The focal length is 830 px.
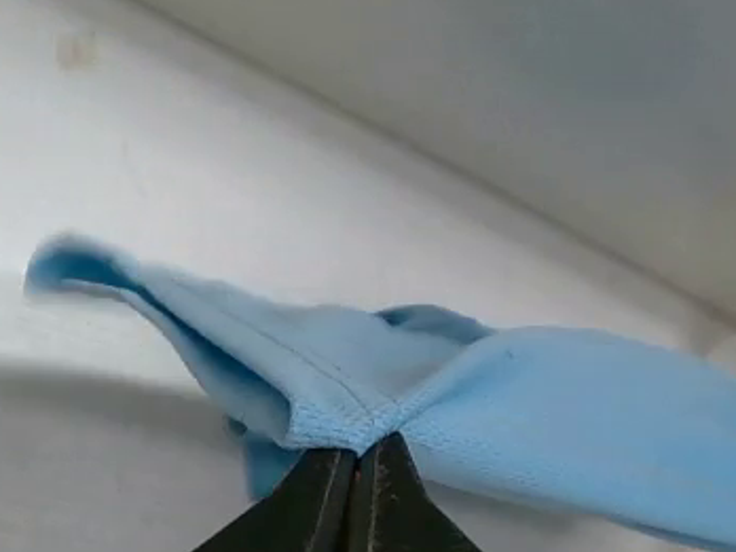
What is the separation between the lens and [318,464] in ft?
0.39

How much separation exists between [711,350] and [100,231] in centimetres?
62.1

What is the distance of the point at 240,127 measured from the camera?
0.62m

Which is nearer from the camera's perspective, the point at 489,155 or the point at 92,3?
the point at 92,3

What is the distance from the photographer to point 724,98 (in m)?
0.52

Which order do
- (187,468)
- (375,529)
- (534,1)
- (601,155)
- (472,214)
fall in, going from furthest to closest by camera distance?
(472,214), (601,155), (187,468), (534,1), (375,529)

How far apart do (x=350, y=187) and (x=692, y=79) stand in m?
0.27

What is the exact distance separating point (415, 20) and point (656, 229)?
12.24 inches

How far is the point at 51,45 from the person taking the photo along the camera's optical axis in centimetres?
56.1

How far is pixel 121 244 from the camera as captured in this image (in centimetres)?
55.9

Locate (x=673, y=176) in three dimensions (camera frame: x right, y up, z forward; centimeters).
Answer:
(23.1, 7.4, 62.7)

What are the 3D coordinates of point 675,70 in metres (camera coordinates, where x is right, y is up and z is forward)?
(0.187, 0.124, 0.509)

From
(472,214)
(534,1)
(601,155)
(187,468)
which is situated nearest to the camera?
(534,1)

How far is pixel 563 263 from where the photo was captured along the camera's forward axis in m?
0.77

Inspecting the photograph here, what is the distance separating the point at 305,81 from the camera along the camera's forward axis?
0.63 metres

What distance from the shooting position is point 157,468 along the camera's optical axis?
0.54 m

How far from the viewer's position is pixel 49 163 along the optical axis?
0.55m

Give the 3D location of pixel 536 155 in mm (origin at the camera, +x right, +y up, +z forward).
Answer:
(130, 92, 647)

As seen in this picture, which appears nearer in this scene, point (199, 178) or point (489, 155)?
point (199, 178)

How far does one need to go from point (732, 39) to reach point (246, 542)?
1.534 ft

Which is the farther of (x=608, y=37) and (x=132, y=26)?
(x=132, y=26)

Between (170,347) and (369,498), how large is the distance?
0.47m

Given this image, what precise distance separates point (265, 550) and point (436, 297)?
60.2 centimetres
